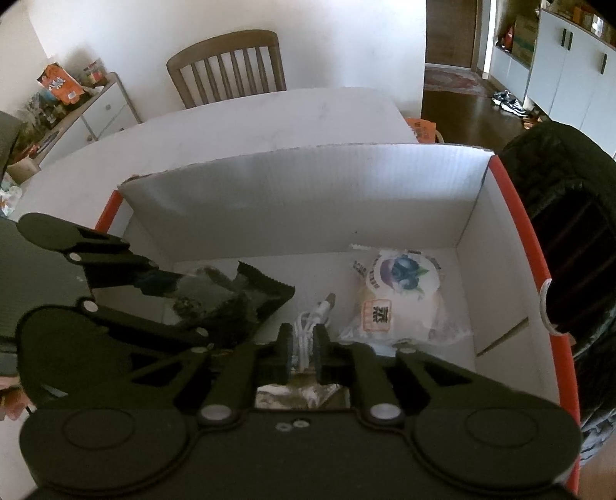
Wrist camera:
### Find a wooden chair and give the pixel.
(226, 65)

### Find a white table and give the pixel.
(270, 119)

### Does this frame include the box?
Yes

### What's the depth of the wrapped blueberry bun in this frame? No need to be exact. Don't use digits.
Six inches

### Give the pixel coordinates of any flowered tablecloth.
No flowered tablecloth in view

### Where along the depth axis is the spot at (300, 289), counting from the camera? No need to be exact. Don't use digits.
Nine inches

